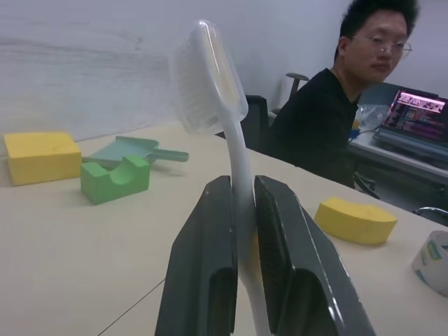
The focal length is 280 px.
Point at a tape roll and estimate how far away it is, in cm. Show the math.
Position in the image: (435, 260)
Endpoints: (429, 234), (429, 287)
Apparent span = 287 - 234 = 53 px
Real span ≈ 7.3 cm
Distance = focal length * real span / apparent span = 280 * 7.3 / 53 = 38.6 cm
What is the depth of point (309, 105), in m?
0.878
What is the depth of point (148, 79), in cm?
73.4
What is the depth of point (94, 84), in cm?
61.1
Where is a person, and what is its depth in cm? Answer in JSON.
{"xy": [329, 120], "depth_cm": 86.3}
